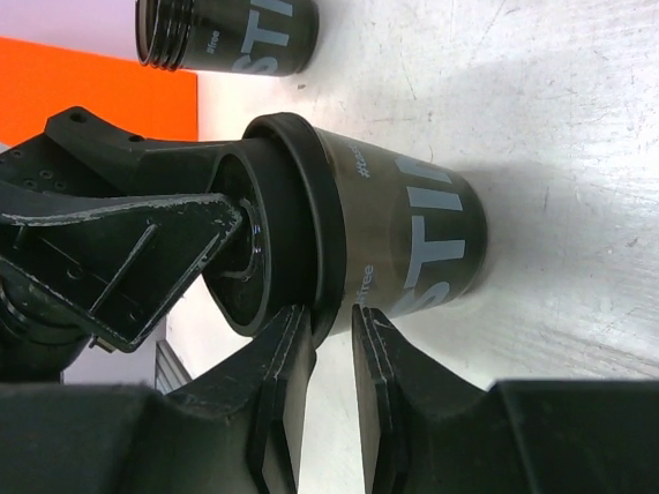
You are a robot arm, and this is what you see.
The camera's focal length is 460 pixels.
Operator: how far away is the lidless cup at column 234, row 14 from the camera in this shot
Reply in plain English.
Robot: The depth of the lidless cup at column 234, row 14 is 0.280 m.
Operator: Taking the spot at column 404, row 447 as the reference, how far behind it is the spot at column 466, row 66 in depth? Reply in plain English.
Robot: How much farther the spot at column 466, row 66 is than the spot at column 404, row 447 from the camera: 0.144 m.
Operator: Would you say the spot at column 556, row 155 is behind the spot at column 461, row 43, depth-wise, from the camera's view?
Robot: No.
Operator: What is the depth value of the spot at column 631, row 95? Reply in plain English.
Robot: In this image, the depth of the spot at column 631, row 95 is roughly 0.152 m.
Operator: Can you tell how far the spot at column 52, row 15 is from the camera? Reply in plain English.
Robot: In camera coordinates, the spot at column 52, row 15 has a depth of 0.603 m.
